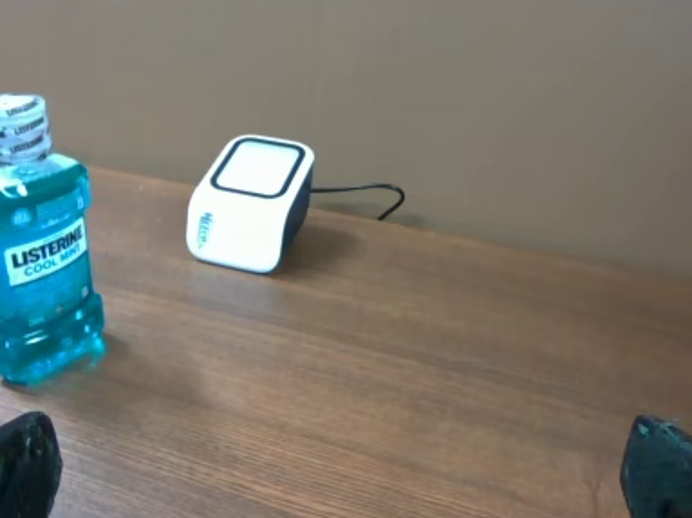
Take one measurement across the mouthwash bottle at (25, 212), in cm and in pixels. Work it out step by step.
True size ~ 17.3 cm
Endpoints: (9, 95), (49, 375)
Size in pixels = sqrt((49 - 9)**2 + (375 - 95)**2) = 283 px
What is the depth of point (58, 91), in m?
0.717
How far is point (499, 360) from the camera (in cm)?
43.8
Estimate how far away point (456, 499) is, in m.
0.318
